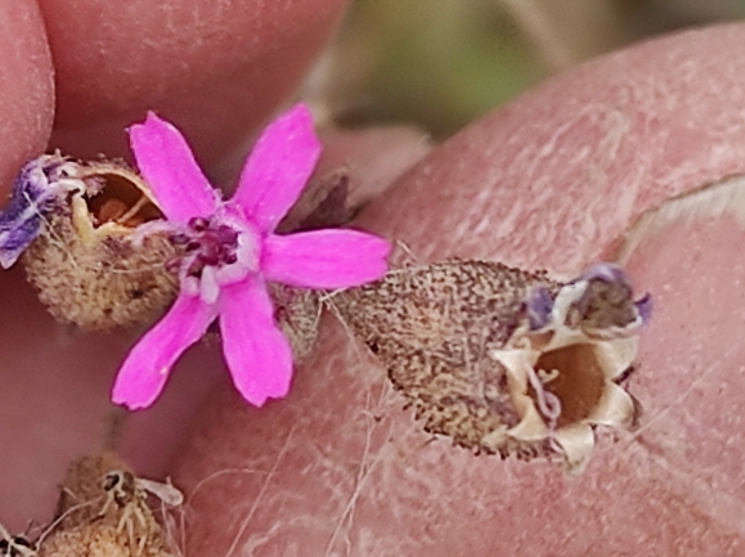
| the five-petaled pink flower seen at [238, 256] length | 0.4 inches |
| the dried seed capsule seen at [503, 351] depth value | 2.5 inches |
